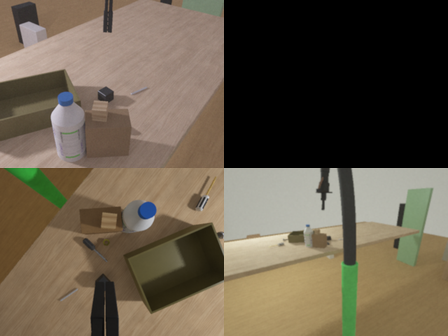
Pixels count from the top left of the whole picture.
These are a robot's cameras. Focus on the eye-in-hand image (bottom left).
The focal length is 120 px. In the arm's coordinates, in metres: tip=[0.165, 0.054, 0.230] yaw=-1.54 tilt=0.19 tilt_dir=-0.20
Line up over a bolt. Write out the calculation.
Bolt: pixel (221, 235)
Going straight down, the gripper lands at: (102, 254)
Offset right in the picture ~ 0.374 m
Offset up in the picture ~ 0.047 m
Picture right, in the arm's axes = (cos(yaw), sin(yaw)) = (cos(-1.54), sin(-1.54)) = (0.031, -1.000)
Picture up, in the arm's axes = (-sin(yaw), cos(yaw)) = (1.000, 0.031)
Move = offset right * picture right + offset up * picture up = 0.374 * (0.031, -1.000) + 0.047 * (1.000, 0.031) = (0.059, -0.373) m
Goal = tip + move = (0.165, 0.054) + (0.059, -0.373) = (0.224, -0.319) m
Distance to move = sqrt(0.059**2 + (-0.373)**2) = 0.378 m
Lined up already (within 0.02 m)? 0.378 >= 0.02, so no
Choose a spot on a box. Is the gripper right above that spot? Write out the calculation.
Box: pixel (94, 220)
Going straight down, the gripper lands at: (102, 254)
Offset right in the picture ~ -0.014 m
Offset up in the picture ~ 0.092 m
Picture right, in the arm's axes = (cos(yaw), sin(yaw)) = (cos(-1.54), sin(-1.54)) = (0.031, -1.000)
Picture up, in the arm's axes = (-sin(yaw), cos(yaw)) = (1.000, 0.031)
Move = offset right * picture right + offset up * picture up = -0.014 * (0.031, -1.000) + 0.092 * (1.000, 0.031) = (0.092, 0.017) m
Goal = tip + move = (0.165, 0.054) + (0.092, 0.017) = (0.257, 0.071) m
Distance to move = sqrt(0.092**2 + 0.017**2) = 0.094 m
Lined up (within 0.02 m)? 0.094 >= 0.02, so no
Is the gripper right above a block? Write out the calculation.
Block: pixel (109, 221)
Going straight down, the gripper lands at: (102, 254)
Offset right in the picture ~ 0.017 m
Offset up in the picture ~ 0.087 m
Picture right, in the arm's axes = (cos(yaw), sin(yaw)) = (cos(-1.54), sin(-1.54)) = (0.031, -1.000)
Picture up, in the arm's axes = (-sin(yaw), cos(yaw)) = (1.000, 0.031)
Move = offset right * picture right + offset up * picture up = 0.017 * (0.031, -1.000) + 0.087 * (1.000, 0.031) = (0.088, -0.014) m
Goal = tip + move = (0.165, 0.054) + (0.088, -0.014) = (0.253, 0.040) m
Distance to move = sqrt(0.088**2 + (-0.014)**2) = 0.089 m
Lined up (within 0.02 m)? 0.089 >= 0.02, so no
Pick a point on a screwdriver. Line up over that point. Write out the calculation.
Screwdriver: pixel (92, 247)
Going straight down, the gripper lands at: (102, 254)
Offset right in the picture ~ -0.027 m
Offset up in the picture ~ 0.024 m
Picture right, in the arm's axes = (cos(yaw), sin(yaw)) = (cos(-1.54), sin(-1.54)) = (0.031, -1.000)
Picture up, in the arm's axes = (-sin(yaw), cos(yaw)) = (1.000, 0.031)
Move = offset right * picture right + offset up * picture up = -0.027 * (0.031, -1.000) + 0.024 * (1.000, 0.031) = (0.023, 0.028) m
Goal = tip + move = (0.165, 0.054) + (0.023, 0.028) = (0.188, 0.082) m
Distance to move = sqrt(0.023**2 + 0.028**2) = 0.036 m
Lined up already (within 0.02 m)? 0.036 >= 0.02, so no
